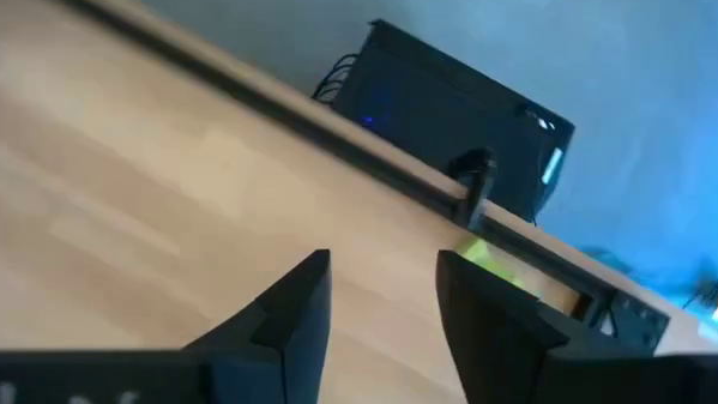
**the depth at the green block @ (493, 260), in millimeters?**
About 378 millimeters from the camera.

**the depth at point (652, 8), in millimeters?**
About 1252 millimeters from the camera.

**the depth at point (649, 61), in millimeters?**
About 1248 millimeters from the camera.

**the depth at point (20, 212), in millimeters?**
About 365 millimeters from the camera.

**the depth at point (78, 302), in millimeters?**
About 367 millimeters from the camera.

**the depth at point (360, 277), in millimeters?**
About 378 millimeters from the camera.

